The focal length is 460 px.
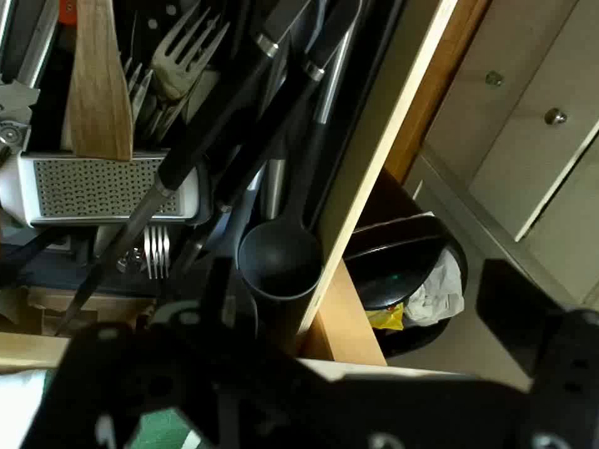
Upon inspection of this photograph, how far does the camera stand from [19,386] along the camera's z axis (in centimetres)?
29.0

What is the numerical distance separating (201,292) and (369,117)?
23.5cm

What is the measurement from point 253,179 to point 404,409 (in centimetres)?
29.5

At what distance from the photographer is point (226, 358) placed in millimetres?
91

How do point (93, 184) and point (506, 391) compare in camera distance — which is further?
point (93, 184)

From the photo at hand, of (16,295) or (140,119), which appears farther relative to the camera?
(16,295)

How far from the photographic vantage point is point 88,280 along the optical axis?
41.4 centimetres

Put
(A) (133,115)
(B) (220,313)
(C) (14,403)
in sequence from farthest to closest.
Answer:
(A) (133,115)
(C) (14,403)
(B) (220,313)

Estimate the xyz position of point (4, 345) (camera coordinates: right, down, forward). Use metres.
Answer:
(-0.207, 0.085, 0.309)

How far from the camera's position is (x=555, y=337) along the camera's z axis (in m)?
0.10

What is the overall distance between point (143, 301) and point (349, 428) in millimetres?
445

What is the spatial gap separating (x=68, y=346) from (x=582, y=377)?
0.348ft

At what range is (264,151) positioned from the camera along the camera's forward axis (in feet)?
1.15

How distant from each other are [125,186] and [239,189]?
10.4 centimetres

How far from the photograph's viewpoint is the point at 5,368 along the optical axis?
301mm

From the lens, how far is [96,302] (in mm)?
459

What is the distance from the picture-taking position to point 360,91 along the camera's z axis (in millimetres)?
351

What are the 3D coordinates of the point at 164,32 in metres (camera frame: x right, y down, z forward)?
(-0.098, -0.140, 0.327)

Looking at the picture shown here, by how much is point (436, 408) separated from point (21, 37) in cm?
36.6

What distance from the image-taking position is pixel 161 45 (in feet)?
1.06

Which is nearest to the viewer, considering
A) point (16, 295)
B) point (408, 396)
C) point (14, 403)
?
point (408, 396)

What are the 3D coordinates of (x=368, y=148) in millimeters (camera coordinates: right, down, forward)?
(52, -58, 351)

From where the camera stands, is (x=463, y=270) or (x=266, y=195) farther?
(x=463, y=270)
